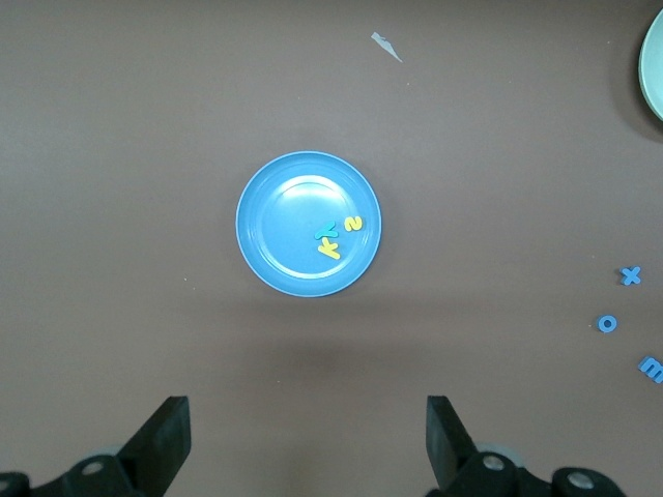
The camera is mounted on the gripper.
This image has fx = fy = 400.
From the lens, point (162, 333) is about 0.59 m away.
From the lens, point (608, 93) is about 0.54 m away.
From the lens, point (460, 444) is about 0.12 m away.
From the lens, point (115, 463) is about 0.11 m away.
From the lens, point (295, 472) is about 0.61 m away.
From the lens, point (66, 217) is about 0.58 m away.
